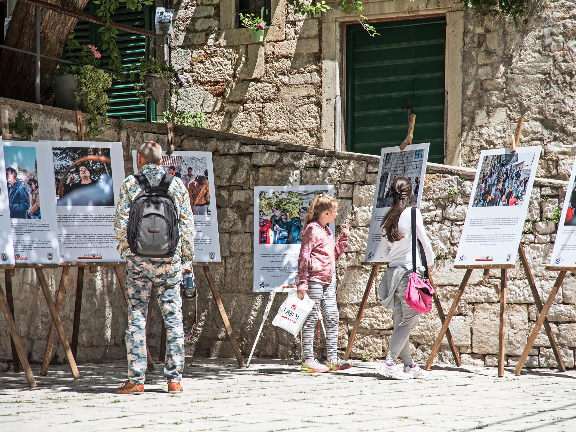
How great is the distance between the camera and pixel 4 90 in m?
13.5

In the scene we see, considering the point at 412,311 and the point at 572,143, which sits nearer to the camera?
the point at 412,311

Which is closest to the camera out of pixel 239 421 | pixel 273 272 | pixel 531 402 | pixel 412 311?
pixel 239 421

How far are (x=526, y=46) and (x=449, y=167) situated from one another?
279 centimetres

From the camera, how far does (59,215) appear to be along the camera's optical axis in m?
11.5

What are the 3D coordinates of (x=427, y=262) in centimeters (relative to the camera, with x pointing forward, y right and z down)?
(1063, 106, 35)

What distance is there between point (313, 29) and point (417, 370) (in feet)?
22.7

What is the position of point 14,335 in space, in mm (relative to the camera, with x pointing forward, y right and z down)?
(9928, -1933, 847)

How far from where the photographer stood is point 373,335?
1296 cm

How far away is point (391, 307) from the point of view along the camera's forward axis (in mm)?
10883

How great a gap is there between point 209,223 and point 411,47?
4609mm

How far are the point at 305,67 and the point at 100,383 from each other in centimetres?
746

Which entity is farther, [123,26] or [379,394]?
[123,26]

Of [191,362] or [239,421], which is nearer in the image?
[239,421]

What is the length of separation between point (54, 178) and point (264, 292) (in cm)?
270

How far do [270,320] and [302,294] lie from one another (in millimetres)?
2308

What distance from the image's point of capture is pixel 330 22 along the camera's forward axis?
1667cm

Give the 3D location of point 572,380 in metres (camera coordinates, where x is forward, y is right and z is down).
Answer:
(10.62, 2.15, 1.24)

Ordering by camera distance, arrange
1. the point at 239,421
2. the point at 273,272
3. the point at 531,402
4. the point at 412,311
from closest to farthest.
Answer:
the point at 239,421 < the point at 531,402 < the point at 412,311 < the point at 273,272

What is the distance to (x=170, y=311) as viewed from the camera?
9.24m

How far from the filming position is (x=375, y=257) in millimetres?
12235

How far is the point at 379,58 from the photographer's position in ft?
54.6

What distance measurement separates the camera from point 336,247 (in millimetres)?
12180
